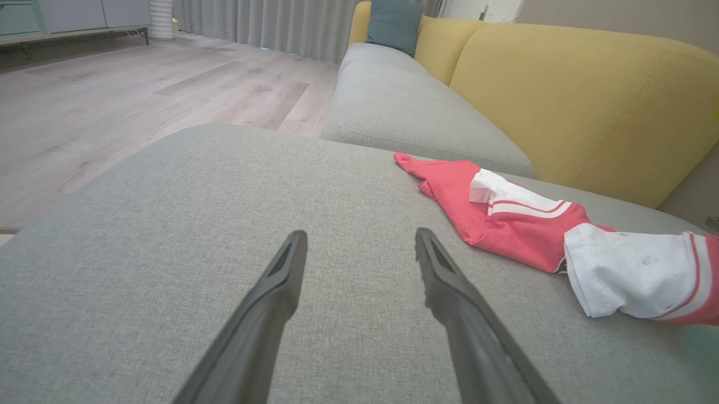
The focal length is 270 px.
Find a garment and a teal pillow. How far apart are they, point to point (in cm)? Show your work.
Garment: at (645, 275), depth ≈ 22.6 cm
Teal pillow: at (395, 15), depth ≈ 235.1 cm
Difference across the image ≈ 179.5 cm
Depth difference = 235.1 - 22.6 = 212.5 cm
Total distance = sqrt(difference across the image^2 + depth difference^2) = sqrt(179.5^2 + 212.5^2) = 278.2 cm
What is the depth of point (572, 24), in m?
1.109
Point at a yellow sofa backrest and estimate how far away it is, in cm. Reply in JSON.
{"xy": [600, 97], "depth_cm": 60.0}
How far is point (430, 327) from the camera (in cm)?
20.8
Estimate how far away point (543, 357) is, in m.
0.206
